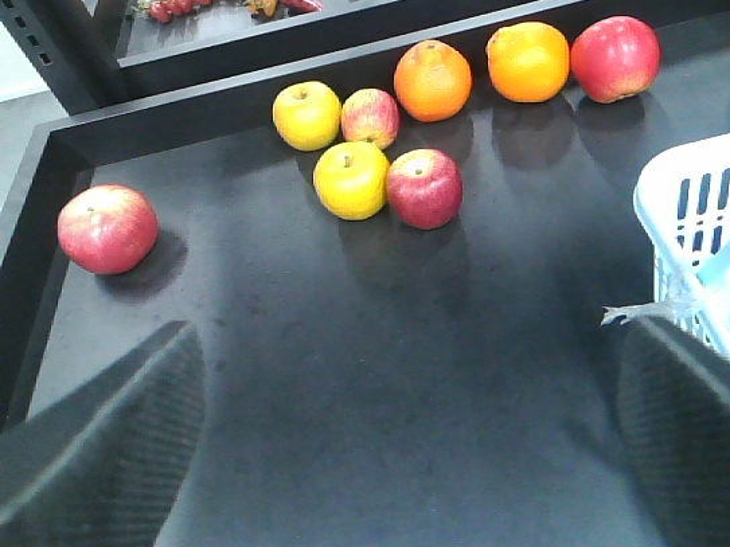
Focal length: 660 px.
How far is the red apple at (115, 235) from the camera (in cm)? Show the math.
Actual size ≈ 9.0 cm
Edges: (76, 196), (140, 260)
Size in the image = √((140 - 76)² + (260 - 196)²) = 91 px
Depth = focal length · actual size / size in the image = 660 · 9.0 / 91 = 65.3 cm
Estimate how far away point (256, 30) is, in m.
0.881
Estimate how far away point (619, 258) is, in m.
0.616
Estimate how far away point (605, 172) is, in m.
0.690
